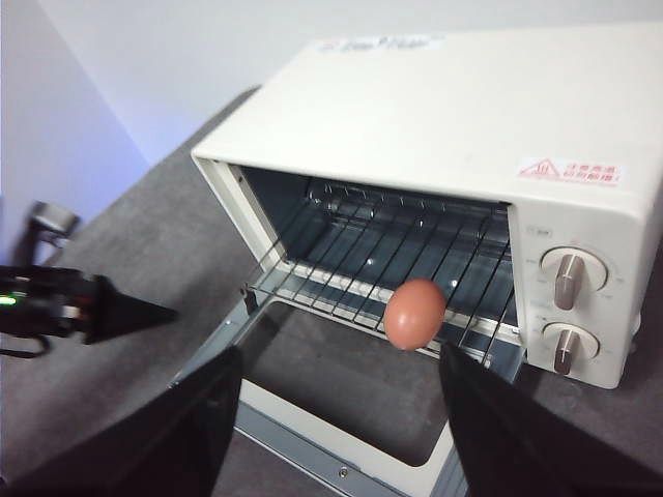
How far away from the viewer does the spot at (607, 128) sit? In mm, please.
Roughly 281 mm from the viewpoint.

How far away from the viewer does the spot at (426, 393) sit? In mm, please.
Roughly 416 mm from the viewpoint.

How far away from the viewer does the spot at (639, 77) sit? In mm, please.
Roughly 307 mm from the viewpoint.

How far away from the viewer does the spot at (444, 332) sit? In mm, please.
Roughly 420 mm from the viewpoint.

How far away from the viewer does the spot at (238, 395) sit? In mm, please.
Roughly 118 mm from the viewpoint.

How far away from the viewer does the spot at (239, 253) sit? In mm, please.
Roughly 636 mm from the viewpoint.

